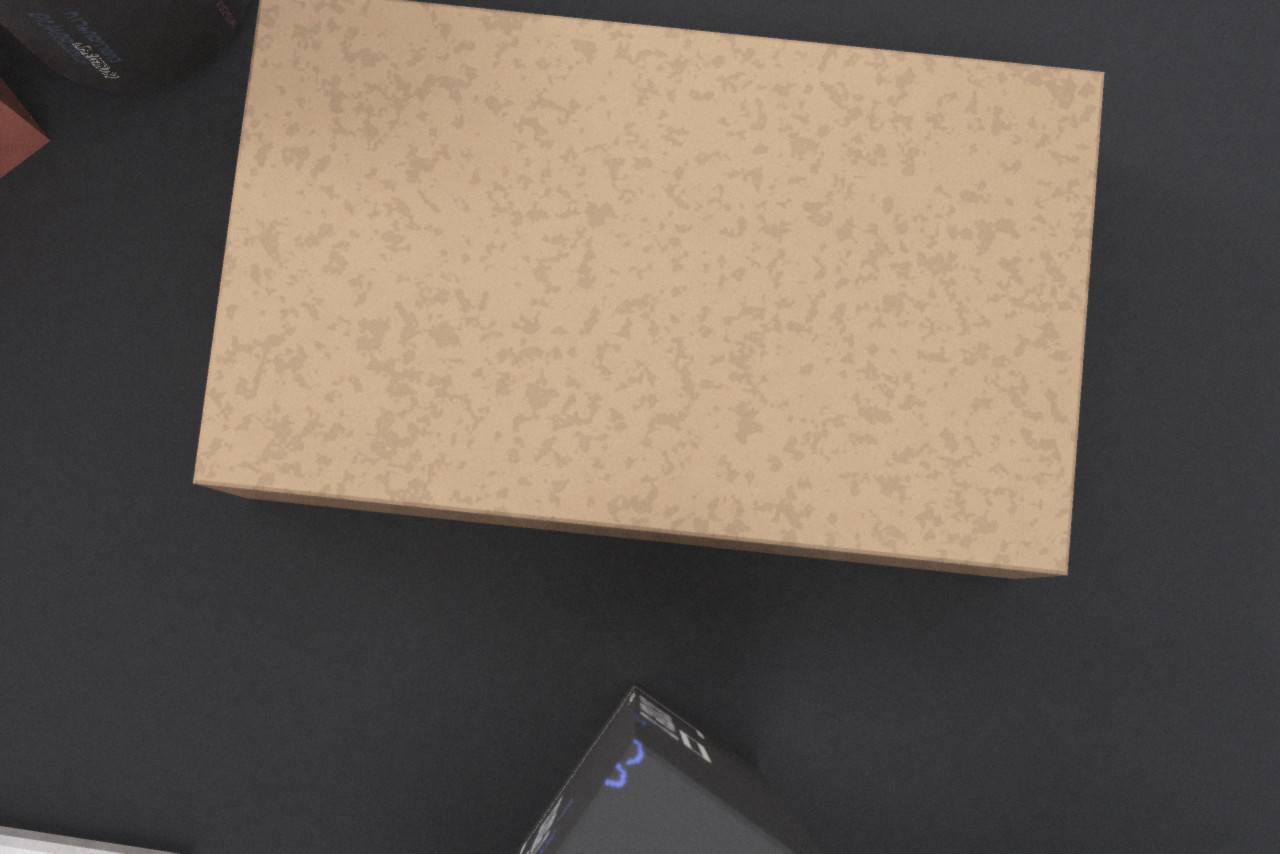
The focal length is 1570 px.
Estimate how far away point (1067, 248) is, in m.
0.34
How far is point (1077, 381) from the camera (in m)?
0.34
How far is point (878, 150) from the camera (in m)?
0.35
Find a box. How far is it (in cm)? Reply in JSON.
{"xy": [657, 285], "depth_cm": 34.3}
